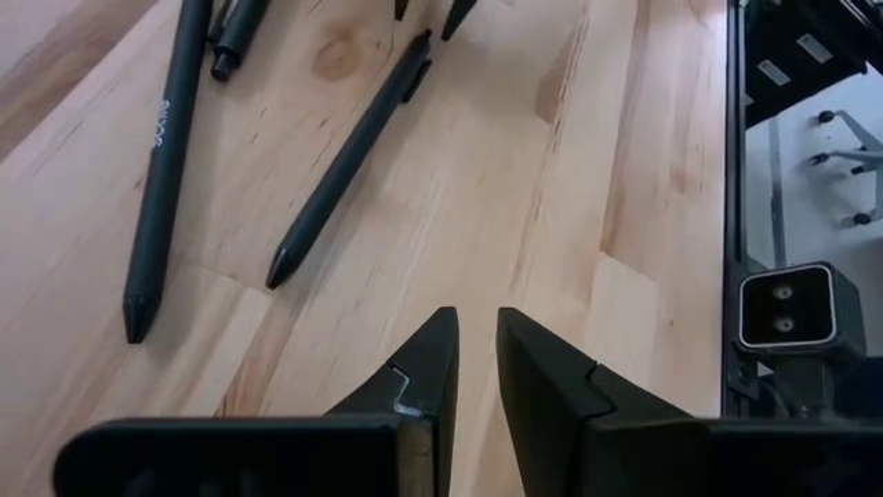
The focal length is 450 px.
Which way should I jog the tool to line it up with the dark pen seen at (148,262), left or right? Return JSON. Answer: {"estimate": "left"}
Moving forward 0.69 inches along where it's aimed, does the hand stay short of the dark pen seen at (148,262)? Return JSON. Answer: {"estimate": true}
